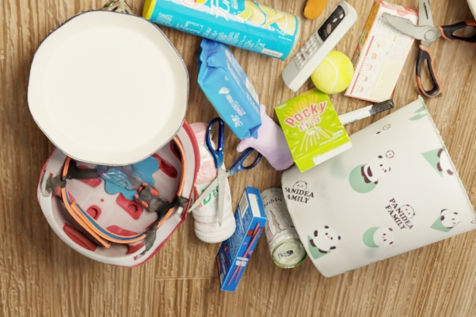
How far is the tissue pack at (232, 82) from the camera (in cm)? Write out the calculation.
Edges: (200, 45), (256, 132)
True size across the view ≈ 15.0 cm
Size in the image = √((256 - 200)² + (132 - 45)²) = 103 px
Focal length ≈ 730 px
Distance from the camera = focal length × true size / size in the image = 730 × 15.0 / 103 = 106.3 cm
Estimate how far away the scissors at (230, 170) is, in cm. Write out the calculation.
Edges: (258, 152), (215, 222)
True size across the view ≈ 12.6 cm
Size in the image = √((258 - 215)² + (222 - 152)²) = 82 px
Distance from the camera = focal length × true size / size in the image = 730 × 12.6 / 82 = 112.2 cm
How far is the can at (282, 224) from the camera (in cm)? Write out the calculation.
Edges: (263, 190), (293, 267)
True size across the view ≈ 13.3 cm
Size in the image = √((293 - 263)² + (267 - 190)²) = 83 px
Distance from the camera = focal length × true size / size in the image = 730 × 13.3 / 83 = 117.0 cm
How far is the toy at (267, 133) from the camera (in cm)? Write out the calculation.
Edges: (242, 139), (289, 166)
True size across the view ≈ 8.7 cm
Size in the image = √((289 - 242)² + (166 - 139)²) = 54 px
Distance from the camera = focal length × true size / size in the image = 730 × 8.7 / 54 = 117.6 cm
